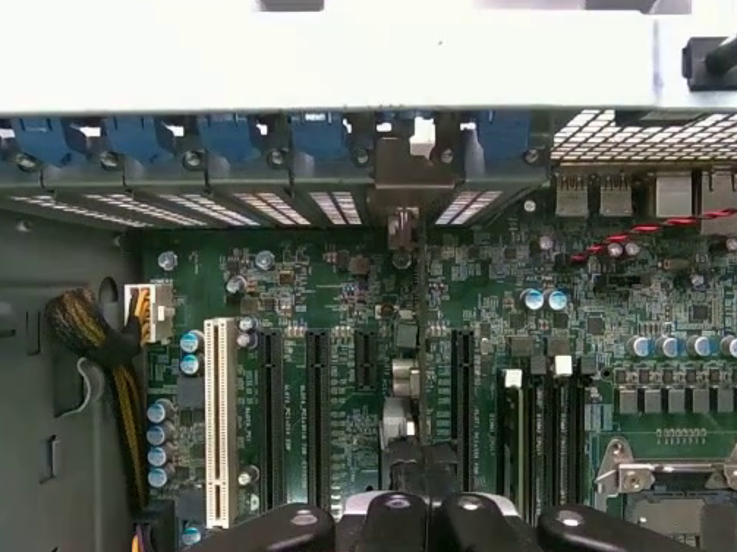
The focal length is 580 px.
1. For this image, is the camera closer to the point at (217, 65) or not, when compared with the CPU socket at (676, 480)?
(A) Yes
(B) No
A
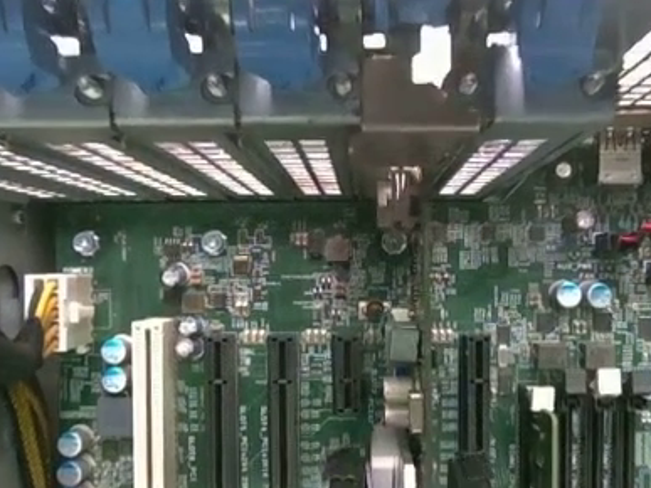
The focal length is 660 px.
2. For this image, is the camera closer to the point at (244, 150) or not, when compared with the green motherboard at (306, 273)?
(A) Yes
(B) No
A
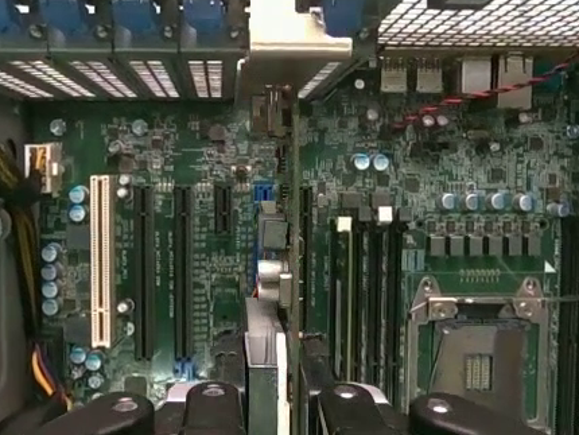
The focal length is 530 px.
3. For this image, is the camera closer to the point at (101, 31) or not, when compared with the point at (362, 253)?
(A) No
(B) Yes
B
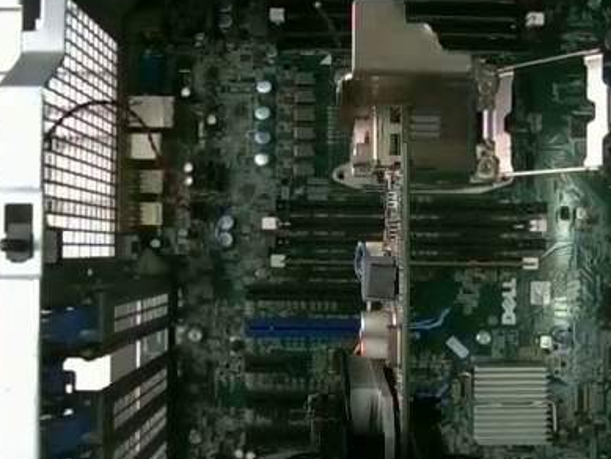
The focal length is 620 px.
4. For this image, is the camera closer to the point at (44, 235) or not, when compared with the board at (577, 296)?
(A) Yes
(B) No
A
